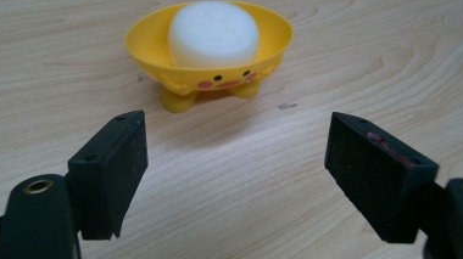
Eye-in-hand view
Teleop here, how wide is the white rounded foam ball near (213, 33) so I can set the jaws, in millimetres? 64mm.
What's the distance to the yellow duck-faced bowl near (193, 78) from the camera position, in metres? 0.173m.
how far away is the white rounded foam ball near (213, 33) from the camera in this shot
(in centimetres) 17.9cm.
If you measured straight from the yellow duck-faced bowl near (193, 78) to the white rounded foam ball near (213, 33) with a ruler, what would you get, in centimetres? 3.5cm.
